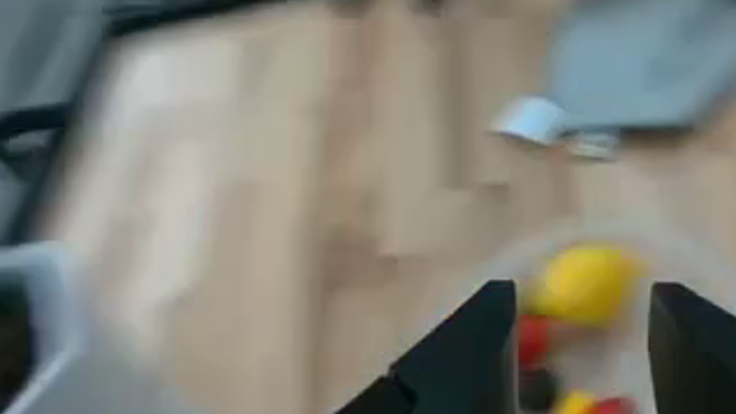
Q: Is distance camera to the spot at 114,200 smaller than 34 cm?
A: no
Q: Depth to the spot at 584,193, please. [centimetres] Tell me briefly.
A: Looking through the camera, the spot at 584,193 is about 54.8 cm away.
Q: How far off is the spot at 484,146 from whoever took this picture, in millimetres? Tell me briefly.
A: The spot at 484,146 is at a depth of 620 mm.
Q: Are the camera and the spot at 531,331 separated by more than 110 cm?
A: no
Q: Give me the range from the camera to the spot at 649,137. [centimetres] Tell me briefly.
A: Seen from the camera, the spot at 649,137 lies at a depth of 56.7 cm.
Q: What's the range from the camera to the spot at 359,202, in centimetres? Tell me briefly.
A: The camera is separated from the spot at 359,202 by 61.9 cm.
